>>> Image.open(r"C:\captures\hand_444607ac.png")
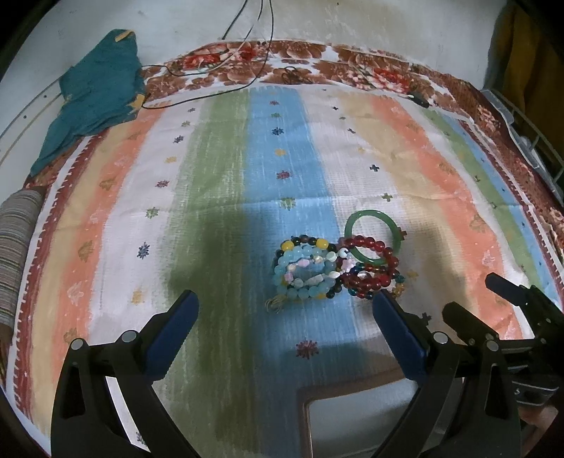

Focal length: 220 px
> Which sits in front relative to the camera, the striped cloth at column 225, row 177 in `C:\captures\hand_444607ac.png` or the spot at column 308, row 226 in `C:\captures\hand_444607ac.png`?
The spot at column 308, row 226 in `C:\captures\hand_444607ac.png`.
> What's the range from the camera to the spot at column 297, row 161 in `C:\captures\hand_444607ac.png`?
32 cm.
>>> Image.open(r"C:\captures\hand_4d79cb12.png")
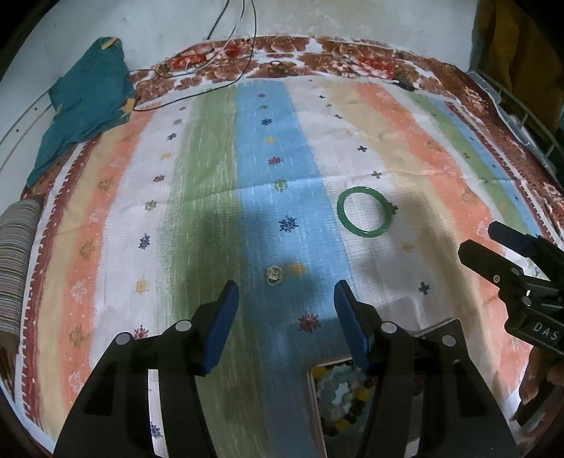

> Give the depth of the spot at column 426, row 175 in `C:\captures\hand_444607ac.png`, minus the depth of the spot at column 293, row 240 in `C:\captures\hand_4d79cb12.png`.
8 cm.
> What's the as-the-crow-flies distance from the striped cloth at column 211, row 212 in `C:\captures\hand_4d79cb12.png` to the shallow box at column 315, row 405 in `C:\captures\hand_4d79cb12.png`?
25 cm.
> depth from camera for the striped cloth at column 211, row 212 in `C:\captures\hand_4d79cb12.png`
26 cm.
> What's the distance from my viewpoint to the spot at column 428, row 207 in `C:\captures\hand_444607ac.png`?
28 cm.
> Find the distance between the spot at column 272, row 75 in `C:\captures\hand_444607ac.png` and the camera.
52 cm.
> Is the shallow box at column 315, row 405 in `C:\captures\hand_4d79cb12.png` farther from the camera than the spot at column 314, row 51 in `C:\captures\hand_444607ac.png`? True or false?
False.
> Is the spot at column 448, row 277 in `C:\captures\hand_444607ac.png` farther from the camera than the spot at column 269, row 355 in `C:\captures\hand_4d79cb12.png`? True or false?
True.
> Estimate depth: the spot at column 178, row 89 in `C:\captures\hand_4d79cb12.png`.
48 cm.
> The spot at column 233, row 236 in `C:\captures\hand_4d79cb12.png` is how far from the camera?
25 cm.
